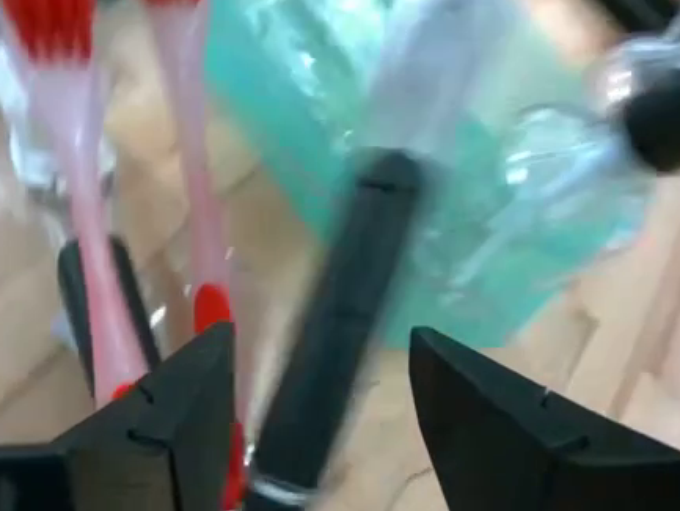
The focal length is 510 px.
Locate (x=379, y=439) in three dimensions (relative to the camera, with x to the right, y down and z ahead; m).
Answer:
(0.020, 0.096, 0.268)

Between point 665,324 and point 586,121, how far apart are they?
0.255m

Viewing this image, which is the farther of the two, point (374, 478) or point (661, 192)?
point (661, 192)

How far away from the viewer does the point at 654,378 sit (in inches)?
14.42

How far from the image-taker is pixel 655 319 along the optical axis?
38.5 centimetres

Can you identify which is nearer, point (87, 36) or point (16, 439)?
point (87, 36)

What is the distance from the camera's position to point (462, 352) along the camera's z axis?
0.093m

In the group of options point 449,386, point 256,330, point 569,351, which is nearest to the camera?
point 449,386

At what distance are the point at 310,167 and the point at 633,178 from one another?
0.508 feet

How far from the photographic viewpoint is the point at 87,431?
0.194 feet

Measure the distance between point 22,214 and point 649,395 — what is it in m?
0.395

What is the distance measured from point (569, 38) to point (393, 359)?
13.34 inches

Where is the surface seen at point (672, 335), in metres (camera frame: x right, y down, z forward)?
(0.235, 0.057, 0.387)

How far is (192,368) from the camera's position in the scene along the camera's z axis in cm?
8.0

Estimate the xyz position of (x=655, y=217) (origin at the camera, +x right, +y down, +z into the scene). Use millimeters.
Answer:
(244, -29, 424)

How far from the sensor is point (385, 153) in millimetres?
178

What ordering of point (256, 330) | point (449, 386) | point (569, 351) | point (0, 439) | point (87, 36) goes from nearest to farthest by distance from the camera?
1. point (449, 386)
2. point (87, 36)
3. point (0, 439)
4. point (256, 330)
5. point (569, 351)

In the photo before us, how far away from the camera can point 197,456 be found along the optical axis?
0.069 m

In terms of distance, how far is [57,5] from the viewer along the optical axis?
0.139 m

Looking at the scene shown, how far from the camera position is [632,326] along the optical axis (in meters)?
0.374

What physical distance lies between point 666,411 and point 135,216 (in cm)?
36.1

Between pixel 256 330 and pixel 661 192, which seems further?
pixel 661 192

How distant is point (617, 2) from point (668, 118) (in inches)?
15.55
